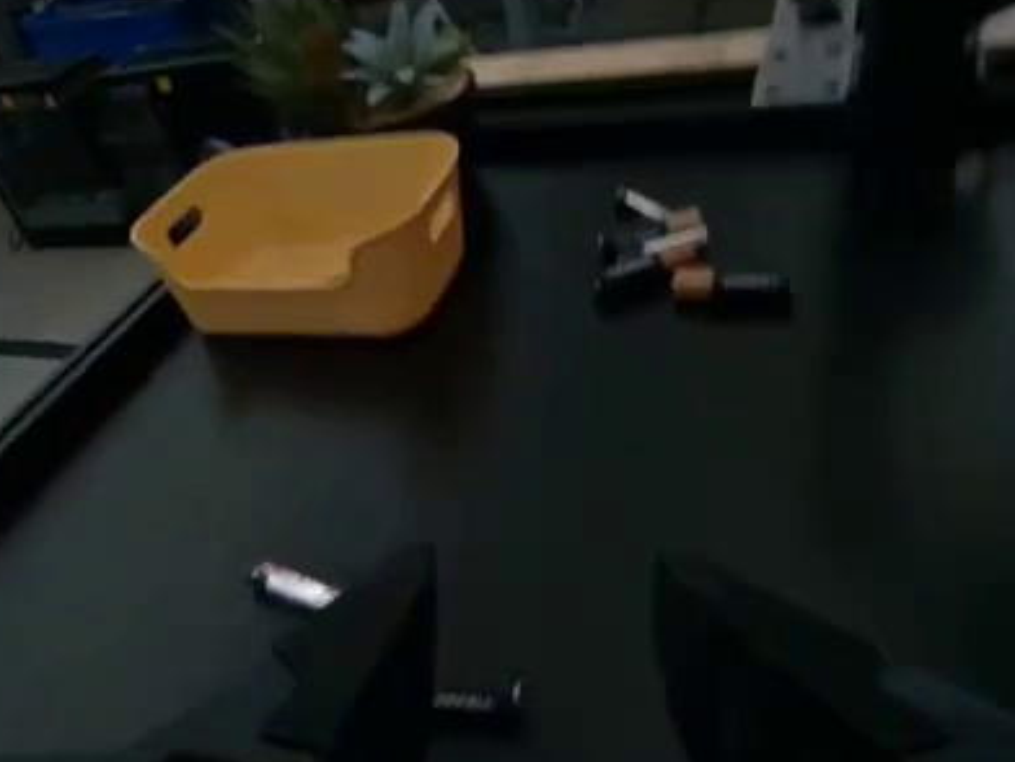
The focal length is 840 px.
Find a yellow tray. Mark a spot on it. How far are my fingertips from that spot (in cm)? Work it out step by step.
Where the fingertips would meet: pixel (541, 582), depth: about 11.0 cm
Yellow tray: pixel (299, 237), depth: about 47.1 cm
Ahead = object depth - fingertip depth = 47.1 - 11.0 = 36.1 cm
Right of the fingertips: about -10.3 cm
Down from the fingertips: about -13.0 cm
Straight-line distance = sqrt(ahead^2 + right^2 + down^2) = sqrt(36.1^2 + (-10.3)^2 + (-13.0)^2) = 39.7 cm
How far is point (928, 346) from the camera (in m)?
0.315
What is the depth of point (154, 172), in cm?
247.1
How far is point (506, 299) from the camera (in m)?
0.403
